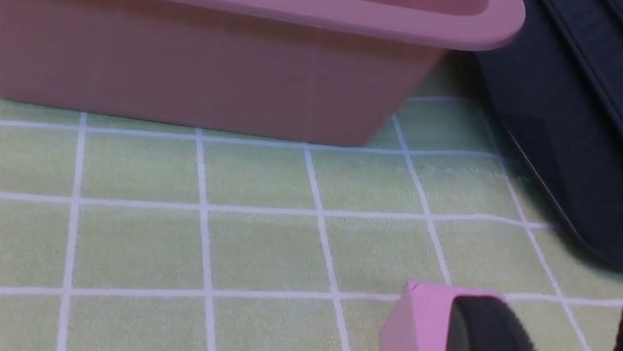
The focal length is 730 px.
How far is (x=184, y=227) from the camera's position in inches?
10.65

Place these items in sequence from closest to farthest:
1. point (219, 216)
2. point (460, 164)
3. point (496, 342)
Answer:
point (496, 342), point (219, 216), point (460, 164)

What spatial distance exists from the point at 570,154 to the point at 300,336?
0.594 feet

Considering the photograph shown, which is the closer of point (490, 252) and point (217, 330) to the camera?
point (217, 330)

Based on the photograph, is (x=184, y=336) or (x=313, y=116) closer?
(x=184, y=336)

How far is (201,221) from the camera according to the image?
0.902 feet

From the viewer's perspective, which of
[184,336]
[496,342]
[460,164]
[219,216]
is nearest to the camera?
[496,342]

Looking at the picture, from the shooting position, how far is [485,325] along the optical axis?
0.104 meters

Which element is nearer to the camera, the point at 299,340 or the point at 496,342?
the point at 496,342

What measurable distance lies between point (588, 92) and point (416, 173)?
13.9 cm

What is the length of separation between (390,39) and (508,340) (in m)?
0.159

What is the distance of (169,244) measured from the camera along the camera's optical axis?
0.864 ft

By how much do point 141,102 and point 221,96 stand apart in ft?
0.107

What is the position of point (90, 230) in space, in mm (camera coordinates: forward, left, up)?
(259, 79, -20)

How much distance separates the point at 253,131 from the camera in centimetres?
30.9

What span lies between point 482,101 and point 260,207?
0.147 metres

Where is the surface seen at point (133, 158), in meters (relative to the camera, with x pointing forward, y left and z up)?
(0.288, 0.071, 0.007)

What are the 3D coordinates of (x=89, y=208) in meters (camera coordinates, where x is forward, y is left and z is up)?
(0.265, 0.082, -0.012)

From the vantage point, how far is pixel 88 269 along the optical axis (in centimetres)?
24.7

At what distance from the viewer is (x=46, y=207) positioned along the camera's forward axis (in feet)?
0.855

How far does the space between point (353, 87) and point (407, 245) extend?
0.219ft

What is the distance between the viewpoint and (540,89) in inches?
15.44

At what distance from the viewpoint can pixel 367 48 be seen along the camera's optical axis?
10.23 inches
